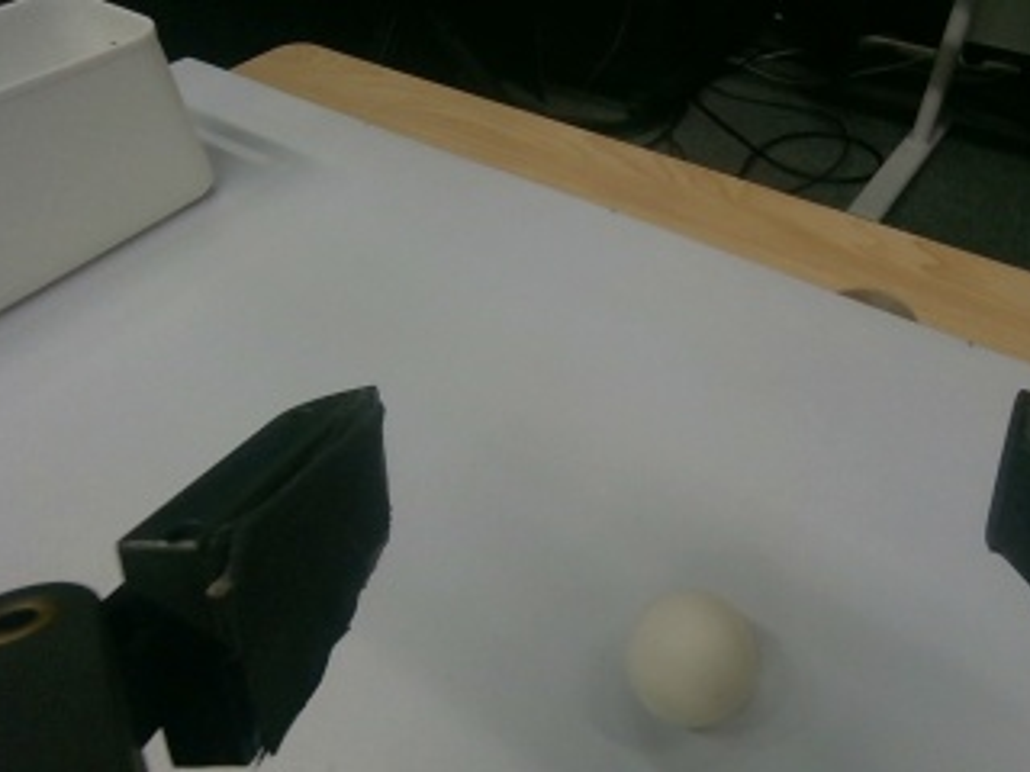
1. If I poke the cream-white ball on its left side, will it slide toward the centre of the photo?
no
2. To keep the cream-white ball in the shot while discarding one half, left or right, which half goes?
left
